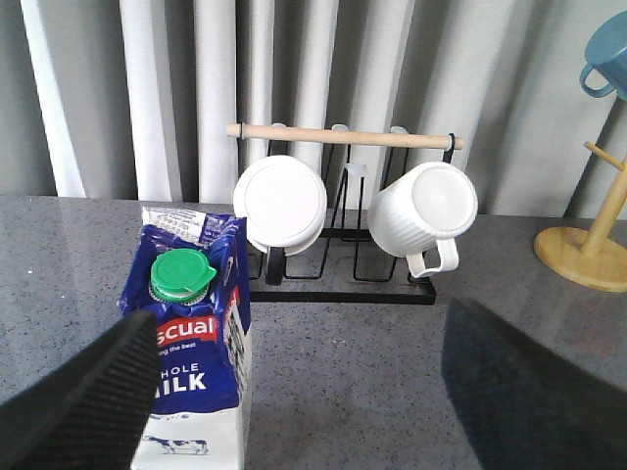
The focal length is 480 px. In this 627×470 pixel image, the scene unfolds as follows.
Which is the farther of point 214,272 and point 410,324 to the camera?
point 410,324

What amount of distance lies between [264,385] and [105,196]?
38.9cm

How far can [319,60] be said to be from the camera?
576 millimetres

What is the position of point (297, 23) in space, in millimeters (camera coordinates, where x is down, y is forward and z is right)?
(-226, 571, -20)

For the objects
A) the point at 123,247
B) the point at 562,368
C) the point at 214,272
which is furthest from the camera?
the point at 123,247

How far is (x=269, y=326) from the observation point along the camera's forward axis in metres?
0.49

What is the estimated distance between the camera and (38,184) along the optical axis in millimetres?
680

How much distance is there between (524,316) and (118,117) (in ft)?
1.83

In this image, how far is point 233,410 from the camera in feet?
0.93

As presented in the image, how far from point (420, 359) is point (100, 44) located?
20.07 inches

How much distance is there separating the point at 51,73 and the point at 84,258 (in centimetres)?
21.6

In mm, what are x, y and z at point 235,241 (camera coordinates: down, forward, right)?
(17, 285, -47)

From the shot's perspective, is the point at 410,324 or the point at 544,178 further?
the point at 544,178

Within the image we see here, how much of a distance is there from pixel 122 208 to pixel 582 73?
0.58 meters

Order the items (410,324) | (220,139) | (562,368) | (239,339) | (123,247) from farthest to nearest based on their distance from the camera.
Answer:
(220,139), (123,247), (410,324), (239,339), (562,368)

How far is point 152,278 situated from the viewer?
25.5cm

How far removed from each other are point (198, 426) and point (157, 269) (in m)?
0.10

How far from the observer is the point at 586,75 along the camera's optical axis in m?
0.53

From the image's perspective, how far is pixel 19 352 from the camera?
43.6 centimetres

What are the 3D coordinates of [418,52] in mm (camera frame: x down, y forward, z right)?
(-208, 622, 135)

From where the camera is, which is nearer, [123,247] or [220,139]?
[123,247]

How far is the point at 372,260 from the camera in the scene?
0.60 meters

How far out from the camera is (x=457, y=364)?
0.328ft
